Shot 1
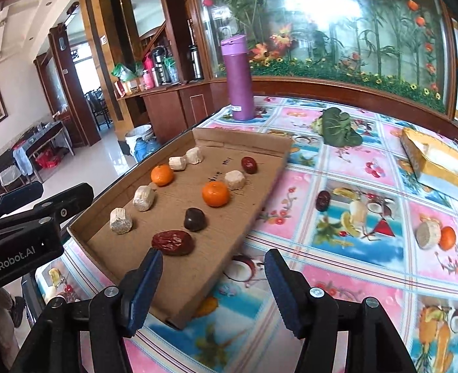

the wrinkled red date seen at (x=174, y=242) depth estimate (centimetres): 19
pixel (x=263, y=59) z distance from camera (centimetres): 116
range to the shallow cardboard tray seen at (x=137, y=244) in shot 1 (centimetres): 22
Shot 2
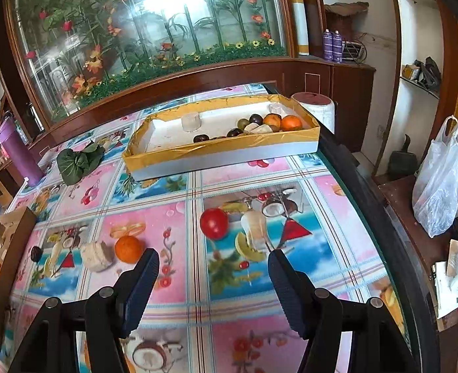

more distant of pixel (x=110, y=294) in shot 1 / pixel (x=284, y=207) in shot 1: pixel (x=284, y=207) in shot 1
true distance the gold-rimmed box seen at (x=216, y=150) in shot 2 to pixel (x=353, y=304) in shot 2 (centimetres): 24
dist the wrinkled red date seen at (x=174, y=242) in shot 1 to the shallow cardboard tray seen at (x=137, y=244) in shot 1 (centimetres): 6
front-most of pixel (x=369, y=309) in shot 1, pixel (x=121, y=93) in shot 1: pixel (x=369, y=309) in shot 1
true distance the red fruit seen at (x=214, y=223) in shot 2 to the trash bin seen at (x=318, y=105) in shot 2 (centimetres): 100
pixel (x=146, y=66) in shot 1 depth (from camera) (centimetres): 160
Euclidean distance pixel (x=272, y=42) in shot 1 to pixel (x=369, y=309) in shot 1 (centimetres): 142
